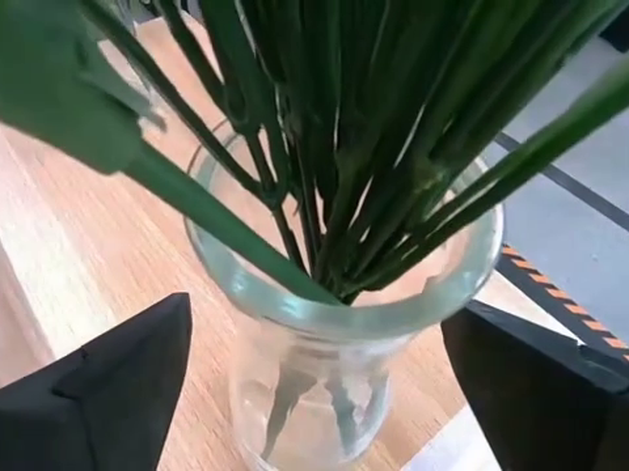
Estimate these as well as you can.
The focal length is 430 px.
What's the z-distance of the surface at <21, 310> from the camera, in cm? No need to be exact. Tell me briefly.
The surface at <21, 310> is at a depth of 34 centimetres.

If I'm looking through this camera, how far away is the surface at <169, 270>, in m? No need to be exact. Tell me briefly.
In this image, the depth of the surface at <169, 270> is roughly 0.20 metres.

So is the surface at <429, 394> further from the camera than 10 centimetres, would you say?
yes

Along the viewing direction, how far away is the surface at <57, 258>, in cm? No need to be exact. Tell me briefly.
The depth of the surface at <57, 258> is 20 centimetres.

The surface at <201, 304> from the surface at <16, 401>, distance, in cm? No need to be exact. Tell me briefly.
Measured in 3D, the distance from the surface at <201, 304> to the surface at <16, 401> is 14 centimetres.

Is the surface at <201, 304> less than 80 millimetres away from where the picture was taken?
no

